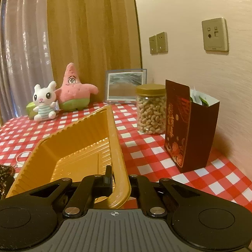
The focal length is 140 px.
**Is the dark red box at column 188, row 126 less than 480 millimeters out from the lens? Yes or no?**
Yes

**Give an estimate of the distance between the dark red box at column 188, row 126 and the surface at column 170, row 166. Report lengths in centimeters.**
Approximately 10.6 centimeters

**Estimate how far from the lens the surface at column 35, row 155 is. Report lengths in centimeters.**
Approximately 24.2 centimeters

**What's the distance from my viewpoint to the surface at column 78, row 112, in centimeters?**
Approximately 65.6 centimeters

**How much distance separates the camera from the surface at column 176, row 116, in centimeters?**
Approximately 25.8 centimeters

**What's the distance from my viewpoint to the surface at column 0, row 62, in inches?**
Approximately 42.2 inches

